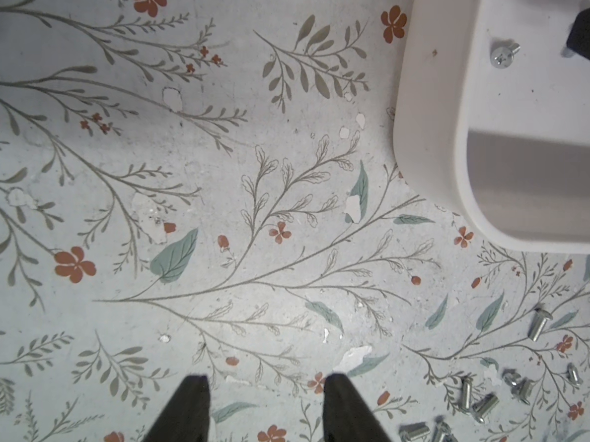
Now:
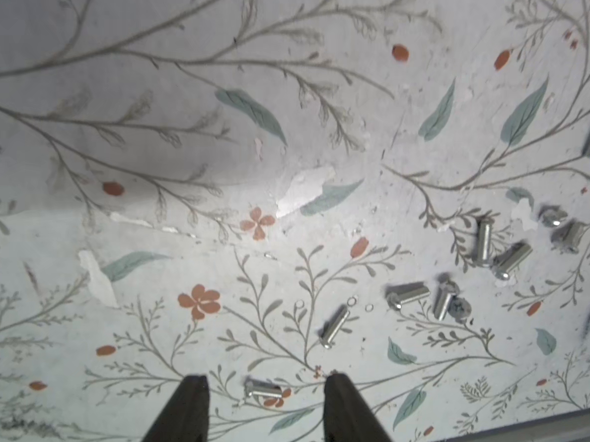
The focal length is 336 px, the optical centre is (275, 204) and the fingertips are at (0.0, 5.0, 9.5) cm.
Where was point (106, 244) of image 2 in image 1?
[219, 397]
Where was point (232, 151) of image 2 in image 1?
[310, 337]
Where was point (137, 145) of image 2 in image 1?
[253, 334]
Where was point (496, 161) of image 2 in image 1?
[473, 341]
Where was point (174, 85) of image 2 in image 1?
[282, 299]
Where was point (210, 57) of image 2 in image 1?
[305, 284]
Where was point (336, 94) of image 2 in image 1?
[376, 303]
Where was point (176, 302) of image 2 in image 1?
[256, 437]
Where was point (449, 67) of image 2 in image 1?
[444, 287]
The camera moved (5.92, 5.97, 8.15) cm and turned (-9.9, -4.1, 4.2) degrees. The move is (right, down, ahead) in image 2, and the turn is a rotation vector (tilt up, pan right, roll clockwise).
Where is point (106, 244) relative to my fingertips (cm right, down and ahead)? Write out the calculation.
Match in image 1: (219, 397)
Lens distortion: small
Without the rotation = (219, 397) rotated by (9.9, 4.1, -4.2) degrees = (258, 327)
Disparity in x = 258 - 106 = 152 px
Pixels from centre = 258 - 275 = -17 px
Depth = (focal length × move right - pixels from centre × move ahead) / disparity = (336 × 5.92 - (-17) × 8.15) / 152 = (1989.12 - (-138.55)) / 152 = 2127.67 / 152 = 14.0 cm
Right of the camera ≈ -7.0 cm
Down from the camera ≈ 1.5 cm
Offset = (right, down, depth) - fingertips = (-7.0, 1.5, 14.0) - (0.0, 5.0, 9.5) = (-7.0, -3.5, 4.5) cm
Would the fingertips close on that exact spot? no
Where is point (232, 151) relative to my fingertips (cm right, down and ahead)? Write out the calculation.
Match in image 1: (310, 337)
Lens distortion: small, but non-square pixels can throw off triangulation
Estimated depth ≈ 13.9 cm
Right of the camera = (x - centre x) × depth / focal length = (232 - 275) × 13.9 / 336 = -1.8 cm
Down from the camera = (y - centre y) × depth / focal length = (151 - 204) × 13.9 / 336 = -2.2 cm
Offset = (right, down, depth) - fingertips = (-1.8, -2.2, 13.9) - (0.0, 5.0, 9.5) = (-1.8, -7.2, 4.4) cm
Would the fingertips close on that exact spot? no
